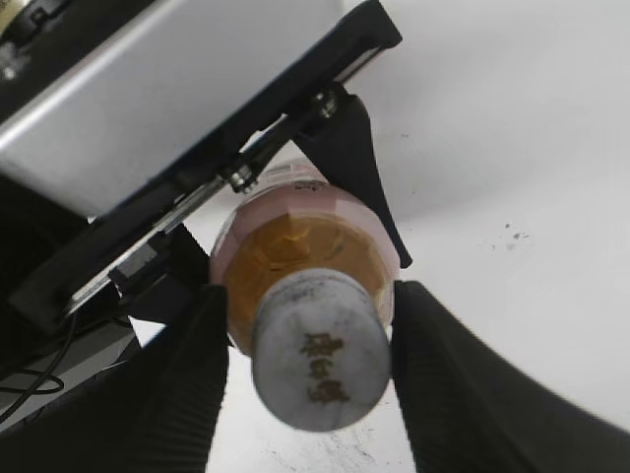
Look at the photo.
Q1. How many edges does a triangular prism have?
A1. A triangular prism has nine edges.

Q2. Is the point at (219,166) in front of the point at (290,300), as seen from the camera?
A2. no

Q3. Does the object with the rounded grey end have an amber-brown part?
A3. Yes, there is an amber-brown part behind its rounded grey end.

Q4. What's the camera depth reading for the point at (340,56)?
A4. 165 mm

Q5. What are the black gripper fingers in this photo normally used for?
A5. They are normally used for grasping and holding objects.

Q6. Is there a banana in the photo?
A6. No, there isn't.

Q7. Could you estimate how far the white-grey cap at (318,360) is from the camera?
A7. 95 mm

